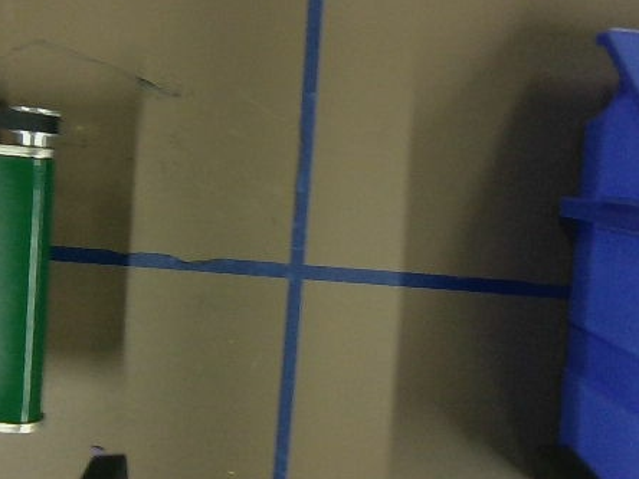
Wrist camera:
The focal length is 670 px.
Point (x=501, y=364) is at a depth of 47 cm.
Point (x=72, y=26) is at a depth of 41 cm.
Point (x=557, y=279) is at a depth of 47 cm.
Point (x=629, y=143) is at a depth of 40 cm.
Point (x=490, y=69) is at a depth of 44 cm.
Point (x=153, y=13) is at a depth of 41 cm.
